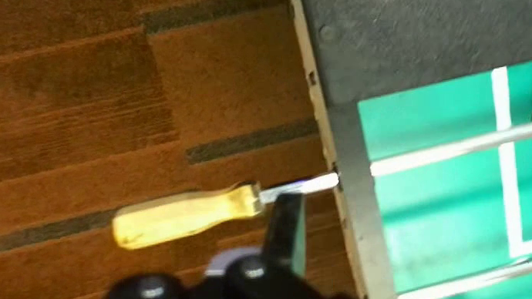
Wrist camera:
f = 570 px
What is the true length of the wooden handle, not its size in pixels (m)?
0.122 m
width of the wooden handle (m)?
0.035 m
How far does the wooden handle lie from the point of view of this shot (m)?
0.467 m
